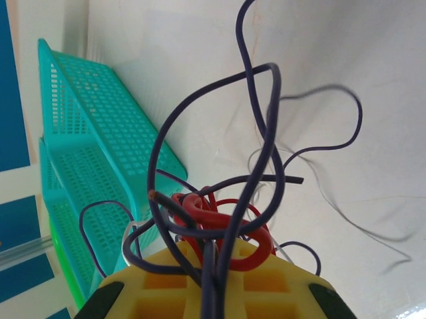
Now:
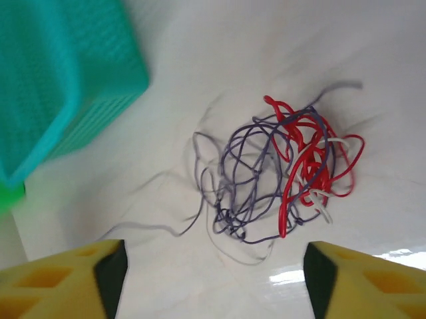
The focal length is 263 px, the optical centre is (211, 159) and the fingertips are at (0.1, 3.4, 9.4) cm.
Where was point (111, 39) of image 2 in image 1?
[147, 160]
